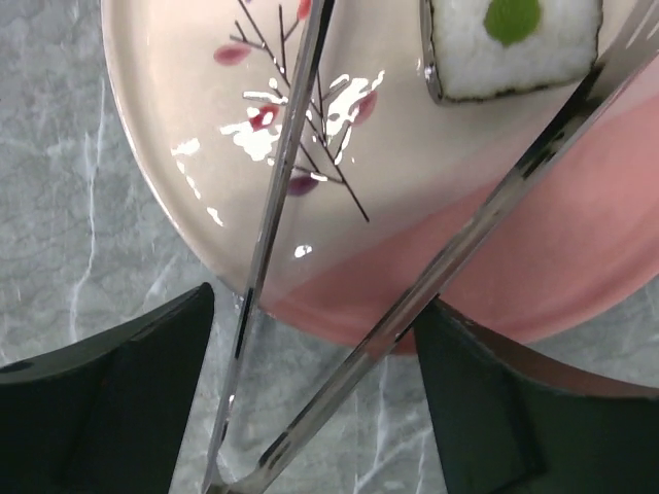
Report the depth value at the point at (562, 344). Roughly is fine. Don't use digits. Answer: Sixteen centimetres.
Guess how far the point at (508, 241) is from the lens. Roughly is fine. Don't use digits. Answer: Fourteen centimetres.
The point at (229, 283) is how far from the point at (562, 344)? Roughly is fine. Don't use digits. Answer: Thirteen centimetres.
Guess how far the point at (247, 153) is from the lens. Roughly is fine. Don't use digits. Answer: Fourteen centimetres.
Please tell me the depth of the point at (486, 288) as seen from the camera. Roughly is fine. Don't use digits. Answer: Fourteen centimetres.
